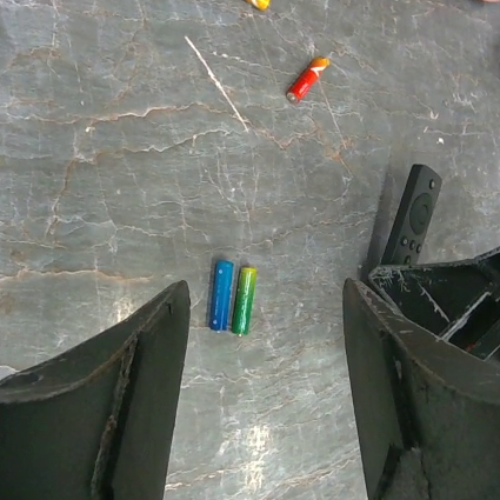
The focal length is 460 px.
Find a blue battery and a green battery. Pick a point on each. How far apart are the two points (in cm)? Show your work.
Blue battery: at (224, 268), depth ≈ 28.5 cm
Green battery: at (247, 275), depth ≈ 29.4 cm
Offset across the image ≈ 1.5 cm
Depth offset = 29.4 − 28.5 = 0.9 cm
Distance = √(offset across the image² + depth offset²) = √(1.5² + 0.9²) = 1.7 cm
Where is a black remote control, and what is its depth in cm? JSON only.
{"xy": [422, 186], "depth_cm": 35.9}
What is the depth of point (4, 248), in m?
0.23
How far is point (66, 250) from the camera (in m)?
0.24
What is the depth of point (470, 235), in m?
0.45
